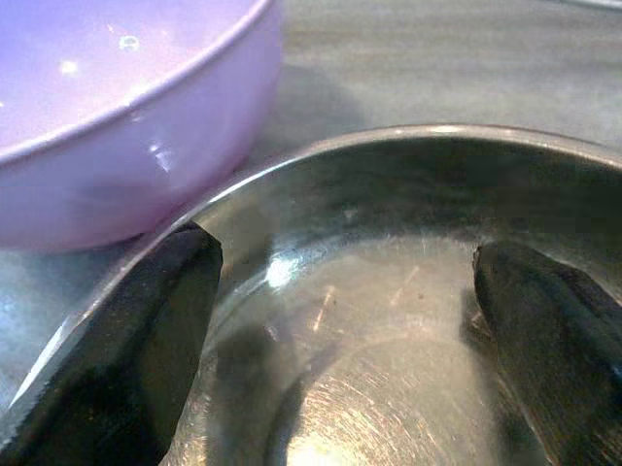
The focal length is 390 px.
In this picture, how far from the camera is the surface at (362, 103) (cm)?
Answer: 16.5 centimeters
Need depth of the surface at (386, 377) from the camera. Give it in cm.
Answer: 10.3 centimeters
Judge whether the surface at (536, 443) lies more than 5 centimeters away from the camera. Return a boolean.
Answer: true
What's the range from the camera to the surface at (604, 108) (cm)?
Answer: 14.2 centimeters
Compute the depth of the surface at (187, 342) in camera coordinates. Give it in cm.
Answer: 7.6 centimeters
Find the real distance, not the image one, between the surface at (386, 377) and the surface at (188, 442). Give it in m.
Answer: 0.052 meters
